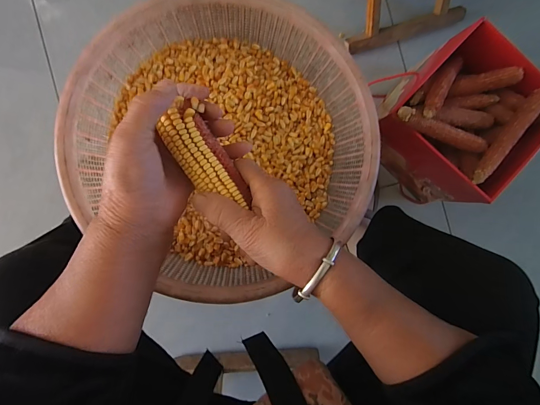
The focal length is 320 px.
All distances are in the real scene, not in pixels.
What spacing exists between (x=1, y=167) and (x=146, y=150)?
0.71 meters

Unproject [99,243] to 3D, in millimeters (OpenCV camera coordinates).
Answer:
(-126, 30, 246)

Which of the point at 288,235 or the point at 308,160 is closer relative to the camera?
the point at 288,235

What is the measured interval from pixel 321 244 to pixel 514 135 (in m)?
0.48

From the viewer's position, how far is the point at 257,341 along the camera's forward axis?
1.429 ft

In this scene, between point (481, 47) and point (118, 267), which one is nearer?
point (118, 267)

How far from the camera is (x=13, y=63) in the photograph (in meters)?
0.71

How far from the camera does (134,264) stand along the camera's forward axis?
10.27 inches

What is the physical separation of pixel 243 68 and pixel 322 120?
0.431ft

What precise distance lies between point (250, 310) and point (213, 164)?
566 mm

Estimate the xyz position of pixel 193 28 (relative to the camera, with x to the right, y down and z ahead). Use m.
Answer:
(-0.101, -0.229, 0.416)

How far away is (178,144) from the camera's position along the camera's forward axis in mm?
273

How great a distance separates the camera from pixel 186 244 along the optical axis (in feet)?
1.39

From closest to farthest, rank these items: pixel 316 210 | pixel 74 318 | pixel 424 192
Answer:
pixel 74 318, pixel 316 210, pixel 424 192

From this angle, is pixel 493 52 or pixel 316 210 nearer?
pixel 316 210

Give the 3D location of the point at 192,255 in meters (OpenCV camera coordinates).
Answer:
(-0.101, 0.069, 0.432)

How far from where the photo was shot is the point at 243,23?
416 mm

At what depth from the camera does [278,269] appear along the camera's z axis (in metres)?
0.25

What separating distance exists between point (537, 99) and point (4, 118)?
106.2cm

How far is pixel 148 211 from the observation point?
10.15 inches

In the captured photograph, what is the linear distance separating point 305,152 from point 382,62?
442mm

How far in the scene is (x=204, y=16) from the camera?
1.314 ft

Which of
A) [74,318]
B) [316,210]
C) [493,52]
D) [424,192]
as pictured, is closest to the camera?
[74,318]
